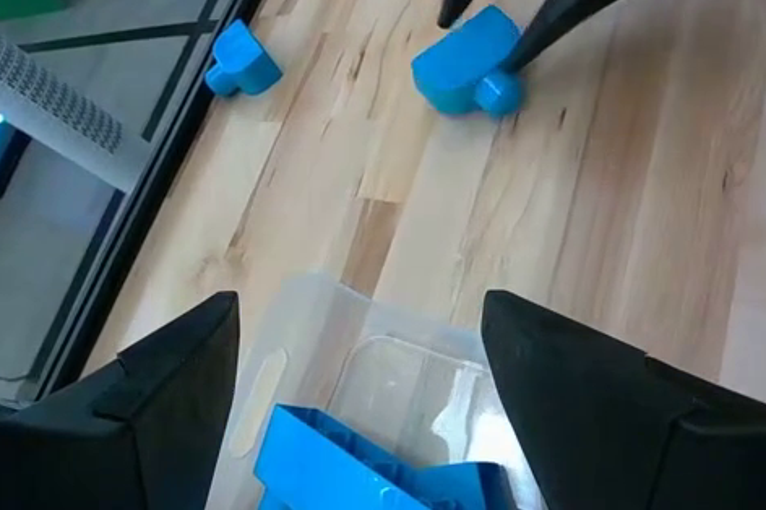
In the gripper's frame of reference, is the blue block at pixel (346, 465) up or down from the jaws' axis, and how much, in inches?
4.7 down
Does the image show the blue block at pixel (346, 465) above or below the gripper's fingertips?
below
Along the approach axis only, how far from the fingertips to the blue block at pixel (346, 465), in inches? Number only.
3.2
